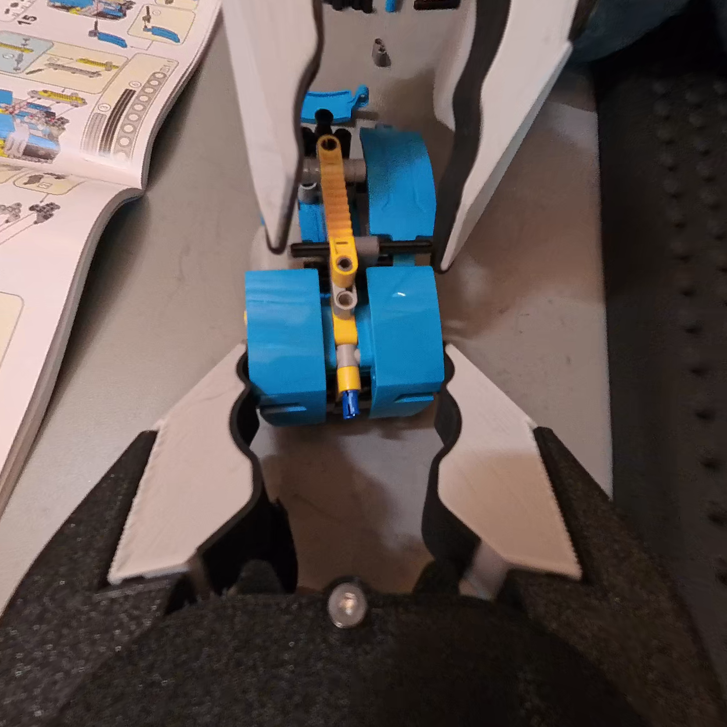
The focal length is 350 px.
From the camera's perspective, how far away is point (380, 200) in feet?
0.409

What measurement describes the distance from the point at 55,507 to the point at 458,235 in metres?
0.178

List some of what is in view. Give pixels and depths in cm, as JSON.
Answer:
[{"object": "dark dimpled mat", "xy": [682, 365], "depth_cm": 16.9}, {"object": "open instruction booklet", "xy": [22, 183], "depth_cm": 15.9}, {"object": "grey desk", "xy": [168, 301], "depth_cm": 16.7}, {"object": "small blue brick model", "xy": [343, 319], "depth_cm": 12.1}]

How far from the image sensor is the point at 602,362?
187 millimetres

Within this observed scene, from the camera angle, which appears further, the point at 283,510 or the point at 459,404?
the point at 283,510

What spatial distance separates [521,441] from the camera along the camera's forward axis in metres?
0.086

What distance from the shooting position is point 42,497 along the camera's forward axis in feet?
0.429

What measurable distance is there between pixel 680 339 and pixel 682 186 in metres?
0.102

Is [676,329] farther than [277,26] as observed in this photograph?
Yes

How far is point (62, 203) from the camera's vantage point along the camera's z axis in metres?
0.157

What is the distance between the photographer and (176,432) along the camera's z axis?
8.5 centimetres

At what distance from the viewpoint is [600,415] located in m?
0.176

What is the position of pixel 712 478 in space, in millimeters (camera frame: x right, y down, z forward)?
(145, 48, 150)

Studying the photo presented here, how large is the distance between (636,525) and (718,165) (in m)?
0.223

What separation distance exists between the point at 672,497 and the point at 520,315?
0.101 metres

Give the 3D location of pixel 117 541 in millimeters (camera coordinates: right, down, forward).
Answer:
(-44, 32, 61)

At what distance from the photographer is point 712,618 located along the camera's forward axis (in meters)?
0.129

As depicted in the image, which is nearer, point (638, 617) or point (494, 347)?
point (638, 617)
